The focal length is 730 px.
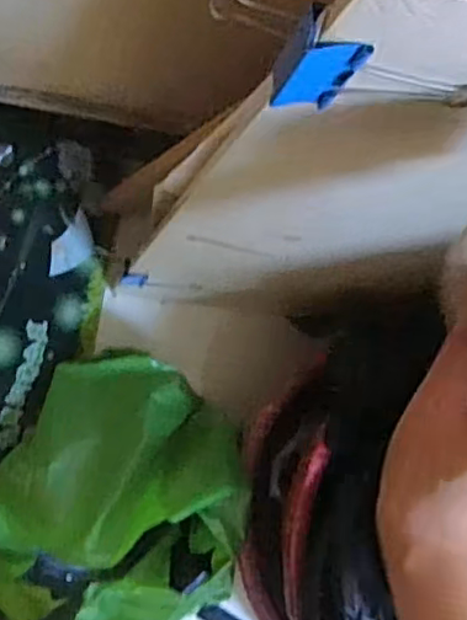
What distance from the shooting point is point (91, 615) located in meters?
0.664

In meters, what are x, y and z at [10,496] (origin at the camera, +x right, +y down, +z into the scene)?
(-0.209, 0.175, 0.652)

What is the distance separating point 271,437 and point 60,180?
34.6cm

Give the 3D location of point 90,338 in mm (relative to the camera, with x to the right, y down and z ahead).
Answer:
(-159, 32, 785)

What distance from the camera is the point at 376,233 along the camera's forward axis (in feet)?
1.675

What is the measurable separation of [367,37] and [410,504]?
0.613 ft

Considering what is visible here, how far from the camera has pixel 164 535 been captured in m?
0.722

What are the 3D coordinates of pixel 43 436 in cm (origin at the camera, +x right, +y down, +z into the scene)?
(-18.6, 12.4, 68.7)

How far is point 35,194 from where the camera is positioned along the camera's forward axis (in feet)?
2.348

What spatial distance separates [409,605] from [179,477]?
15.21 inches

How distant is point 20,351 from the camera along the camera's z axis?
2.369 ft

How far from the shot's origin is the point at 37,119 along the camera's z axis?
0.708 m

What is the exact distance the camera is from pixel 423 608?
0.310 m

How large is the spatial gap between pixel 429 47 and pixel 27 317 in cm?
53.2

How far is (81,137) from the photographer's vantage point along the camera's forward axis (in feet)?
2.491

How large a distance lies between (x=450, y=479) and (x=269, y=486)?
48.1cm

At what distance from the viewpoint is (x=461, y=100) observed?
326 millimetres
